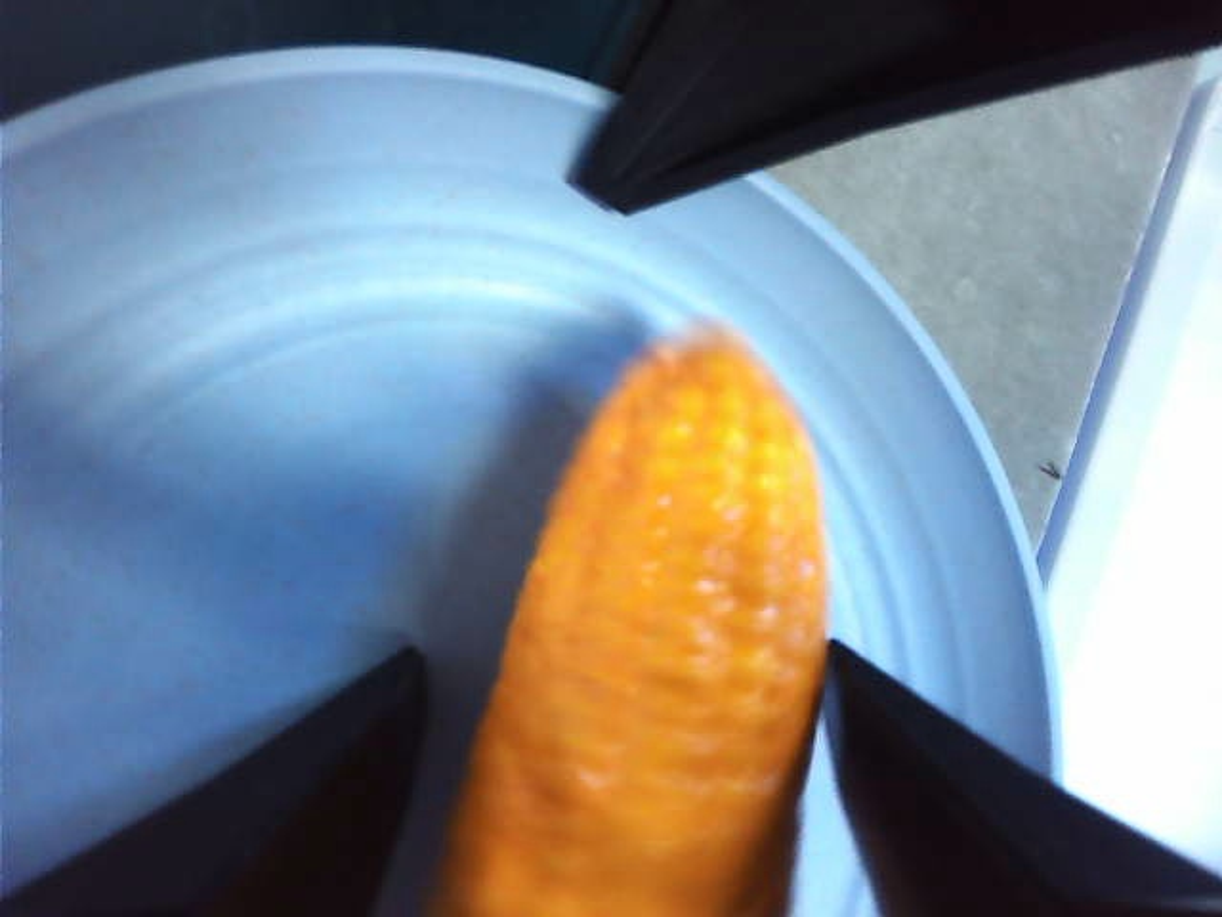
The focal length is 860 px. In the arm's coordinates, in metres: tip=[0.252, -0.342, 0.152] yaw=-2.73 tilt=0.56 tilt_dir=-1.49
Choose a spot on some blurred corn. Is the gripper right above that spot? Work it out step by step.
Blurred corn: pixel (659, 633)
Going straight down, the gripper lands at: (632, 668)
Gap right in the image ≈ 0.000 m
Gap up in the image ≈ 0.005 m
Image right, in the arm's axes = (cos(yaw), sin(yaw)) = (cos(-2.73), sin(-2.73)) = (-0.916, -0.400)
Image up, in the arm's axes = (-sin(yaw), cos(yaw)) = (0.400, -0.916)
Move = gap right * image right + gap up * image up = 0.000 * (-0.916, -0.400) + 0.005 * (0.400, -0.916) = (0.002, -0.005) m
Target = tip + move = (0.252, -0.342) + (0.002, -0.005) = (0.254, -0.347) m
Length of the move = sqrt(0.002^2 + (-0.005)^2) = 0.005 m
Lined up (within 0.02 m)? 0.005 < 0.02, so yes
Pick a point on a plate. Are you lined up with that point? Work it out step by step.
Plate: pixel (231, 383)
Going straight down, the gripper lands at: (632, 668)
Gap right in the image ≈ -0.057 m
Gap up in the image ≈ 0.041 m
Image right, in the arm's axes = (cos(yaw), sin(yaw)) = (cos(-2.73), sin(-2.73)) = (-0.916, -0.400)
Image up, in the arm's axes = (-sin(yaw), cos(yaw)) = (0.400, -0.916)
Move = gap right * image right + gap up * image up = -0.057 * (-0.916, -0.400) + 0.041 * (0.400, -0.916) = (0.069, -0.015) m
Target = tip + move = (0.252, -0.342) + (0.069, -0.015) = (0.321, -0.357) m
Length of the move = sqrt(0.069^2 + (-0.015)^2) = 0.071 m
Lined up (within 0.02 m)? 0.071 >= 0.02, so no
